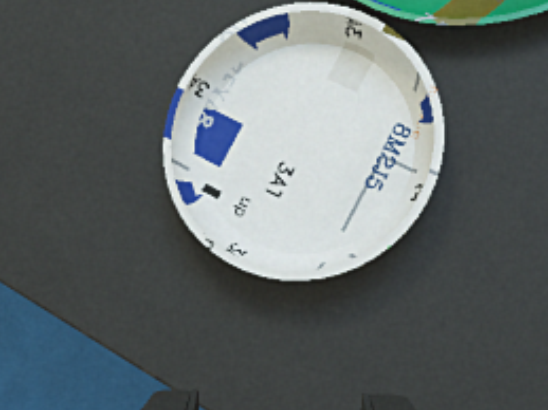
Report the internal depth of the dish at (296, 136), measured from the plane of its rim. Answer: 0.7 inches
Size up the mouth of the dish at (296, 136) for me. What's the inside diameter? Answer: 4.4 inches
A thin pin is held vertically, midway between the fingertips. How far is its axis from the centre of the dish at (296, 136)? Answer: 3.5 inches
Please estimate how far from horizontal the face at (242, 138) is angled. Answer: 0 degrees
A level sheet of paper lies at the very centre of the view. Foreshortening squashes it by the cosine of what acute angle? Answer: 16 degrees
